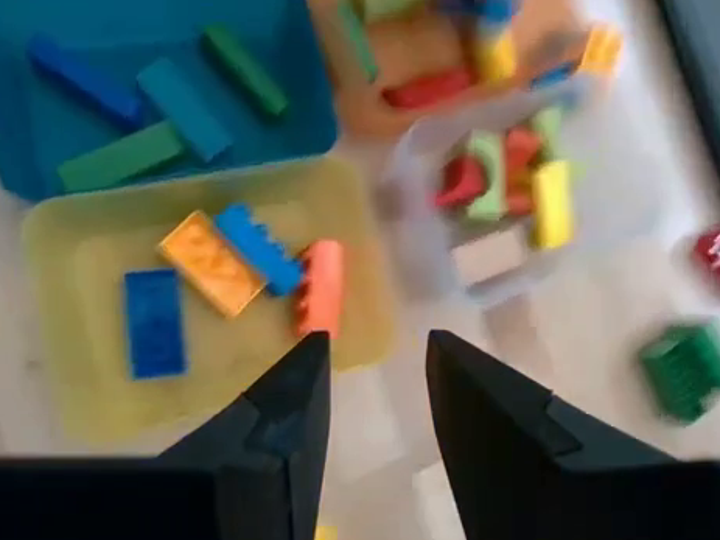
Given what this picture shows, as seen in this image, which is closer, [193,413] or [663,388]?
[193,413]

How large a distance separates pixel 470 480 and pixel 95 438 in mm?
289

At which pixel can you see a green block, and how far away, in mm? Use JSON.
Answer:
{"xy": [688, 369], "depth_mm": 424}

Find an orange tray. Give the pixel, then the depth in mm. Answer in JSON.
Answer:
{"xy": [548, 28], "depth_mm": 411}

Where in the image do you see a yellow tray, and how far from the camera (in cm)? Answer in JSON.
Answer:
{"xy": [58, 246], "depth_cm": 31.0}

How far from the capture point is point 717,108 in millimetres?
498

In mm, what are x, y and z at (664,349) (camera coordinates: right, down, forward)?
(252, 66, 425)

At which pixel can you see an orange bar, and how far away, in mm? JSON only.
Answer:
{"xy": [321, 287], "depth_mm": 330}

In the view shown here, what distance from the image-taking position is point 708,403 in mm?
423

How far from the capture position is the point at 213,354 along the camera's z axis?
33.0 cm

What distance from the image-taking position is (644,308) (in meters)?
0.443

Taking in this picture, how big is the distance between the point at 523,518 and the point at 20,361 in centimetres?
32.5

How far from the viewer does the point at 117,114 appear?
317 mm

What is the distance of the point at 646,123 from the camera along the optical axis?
0.471 meters

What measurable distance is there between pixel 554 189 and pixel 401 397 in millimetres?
192

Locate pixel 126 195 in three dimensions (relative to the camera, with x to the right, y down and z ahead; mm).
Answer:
(-141, -45, 299)

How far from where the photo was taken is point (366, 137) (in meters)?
0.375

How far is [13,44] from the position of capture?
0.308 metres

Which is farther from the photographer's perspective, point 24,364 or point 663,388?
point 663,388

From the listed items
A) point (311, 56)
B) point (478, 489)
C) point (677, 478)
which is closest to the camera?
point (677, 478)

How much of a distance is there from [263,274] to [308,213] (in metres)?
0.068
